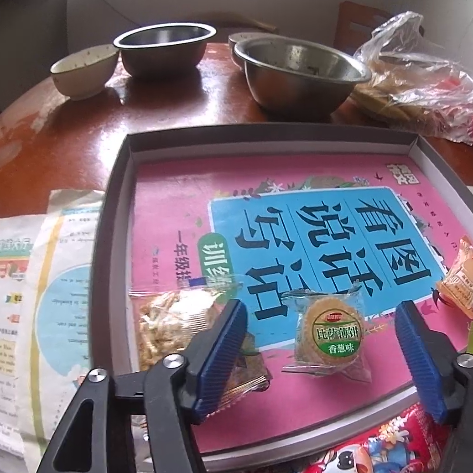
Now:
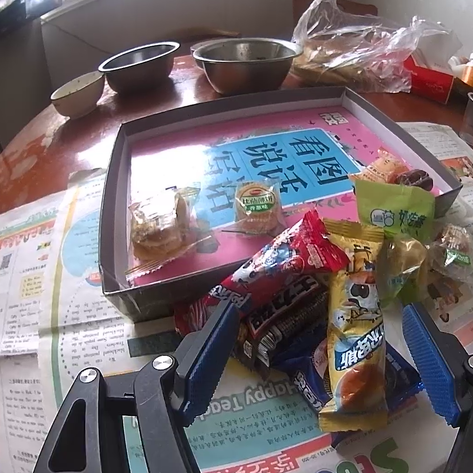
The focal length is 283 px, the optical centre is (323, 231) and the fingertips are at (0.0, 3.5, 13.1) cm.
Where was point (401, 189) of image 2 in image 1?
out of view
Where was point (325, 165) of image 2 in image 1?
[400, 252]
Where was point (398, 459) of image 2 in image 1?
out of view
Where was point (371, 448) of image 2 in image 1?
out of view
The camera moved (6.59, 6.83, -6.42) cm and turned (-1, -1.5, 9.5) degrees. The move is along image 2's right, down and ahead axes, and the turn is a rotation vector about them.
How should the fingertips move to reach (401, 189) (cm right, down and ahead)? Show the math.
Same point in image 1: out of view, so can't triangulate
Estimated depth ~ 20.3 cm
Right of the camera ~ 5.8 cm
Down from the camera ~ -3.1 cm
From the fingertips = (right, down, depth) - fingertips = (5.8, -3.1, 20.3) - (0.0, 3.5, 13.1) = (5.8, -6.6, 7.2) cm
Between the fingers? no
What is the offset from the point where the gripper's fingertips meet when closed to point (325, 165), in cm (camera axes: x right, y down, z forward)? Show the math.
Same point in image 1: (400, 252)
Lens distortion: small
Without the rotation = (400, 252) rotated by (1, 1.5, -9.5) degrees = (410, 234)
Disparity in x = 410 - 325 = 85 px
Pixels from centre = 410 - 323 = 87 px
Depth = (focal length * move right - pixels from centre * move ahead) / disparity = (283 * 6.59 - 87 * (-6.42)) / 85 = (1864.97 - (-558.54)) / 85 = 2423.51 / 85 = 28.5 cm
Right of the camera ~ 0.2 cm
Down from the camera ~ -6.8 cm
From the fingertips = (right, down, depth) - fingertips = (0.2, -6.8, 28.5) - (0.0, 3.5, 13.1) = (0.2, -10.3, 15.4) cm
Between the fingers? no
